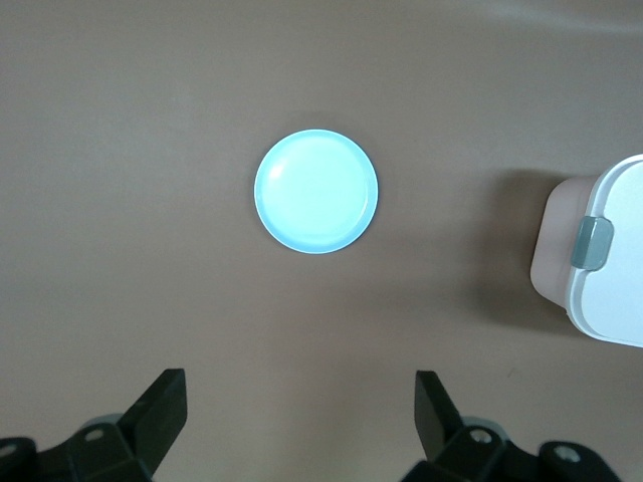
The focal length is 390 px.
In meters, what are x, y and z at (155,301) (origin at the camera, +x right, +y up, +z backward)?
(-0.271, -0.090, -0.620)

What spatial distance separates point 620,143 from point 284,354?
63.4cm

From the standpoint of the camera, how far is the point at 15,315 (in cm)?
61.5

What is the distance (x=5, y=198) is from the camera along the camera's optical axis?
1.934ft

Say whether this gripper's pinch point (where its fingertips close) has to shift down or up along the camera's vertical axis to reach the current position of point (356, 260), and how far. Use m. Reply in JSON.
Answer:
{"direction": "up", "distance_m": 0.038}

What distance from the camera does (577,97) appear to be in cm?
59.8

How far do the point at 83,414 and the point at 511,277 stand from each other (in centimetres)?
74.4

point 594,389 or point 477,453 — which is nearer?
point 477,453

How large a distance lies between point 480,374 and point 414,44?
0.541 m

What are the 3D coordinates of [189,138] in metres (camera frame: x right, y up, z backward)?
(-0.205, 0.162, -0.587)

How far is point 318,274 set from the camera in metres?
0.624

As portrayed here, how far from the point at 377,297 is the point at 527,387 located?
1.016ft

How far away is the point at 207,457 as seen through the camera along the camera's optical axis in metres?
0.662

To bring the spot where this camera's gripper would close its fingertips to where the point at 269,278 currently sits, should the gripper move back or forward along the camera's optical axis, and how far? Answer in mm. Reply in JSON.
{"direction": "forward", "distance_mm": 457}

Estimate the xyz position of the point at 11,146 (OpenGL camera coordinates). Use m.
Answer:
(-0.470, 0.149, -0.579)

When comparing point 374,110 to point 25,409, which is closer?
point 374,110

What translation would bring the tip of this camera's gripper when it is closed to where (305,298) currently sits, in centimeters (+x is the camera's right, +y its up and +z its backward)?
(-2.0, -2.4, -46.4)

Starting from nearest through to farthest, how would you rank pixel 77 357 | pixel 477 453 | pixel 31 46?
1. pixel 477 453
2. pixel 31 46
3. pixel 77 357

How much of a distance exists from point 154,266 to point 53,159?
21.8cm

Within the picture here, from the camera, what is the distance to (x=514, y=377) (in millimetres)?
660

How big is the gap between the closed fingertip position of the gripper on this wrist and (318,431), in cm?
56.0

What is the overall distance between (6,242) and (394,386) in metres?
0.660

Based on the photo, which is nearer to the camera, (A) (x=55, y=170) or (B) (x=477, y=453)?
(B) (x=477, y=453)

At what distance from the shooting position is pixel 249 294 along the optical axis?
24.57 inches

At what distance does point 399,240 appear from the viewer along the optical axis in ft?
2.035

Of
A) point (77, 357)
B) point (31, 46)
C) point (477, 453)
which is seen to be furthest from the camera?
point (77, 357)

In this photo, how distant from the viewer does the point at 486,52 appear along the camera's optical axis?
58.5 cm
